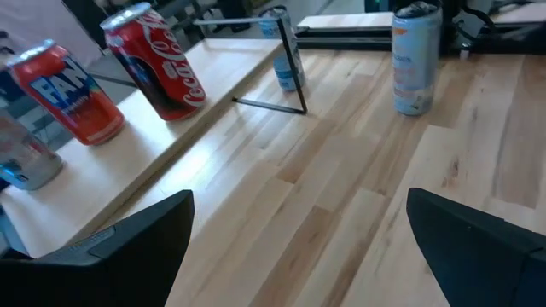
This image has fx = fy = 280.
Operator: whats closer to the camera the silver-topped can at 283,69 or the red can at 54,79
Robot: the red can
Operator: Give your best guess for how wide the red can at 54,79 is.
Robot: 6.1 cm
